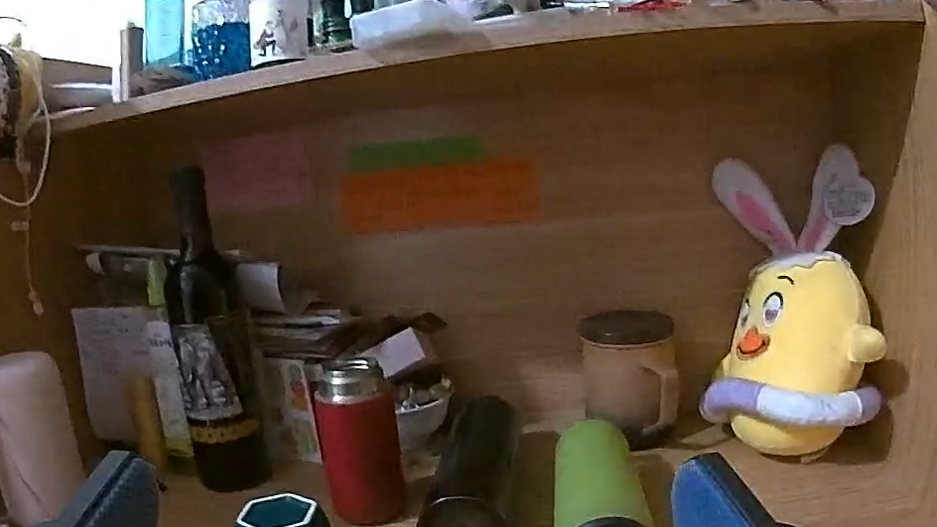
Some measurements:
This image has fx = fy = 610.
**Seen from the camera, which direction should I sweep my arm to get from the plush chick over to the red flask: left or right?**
left

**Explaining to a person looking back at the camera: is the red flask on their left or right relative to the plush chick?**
right

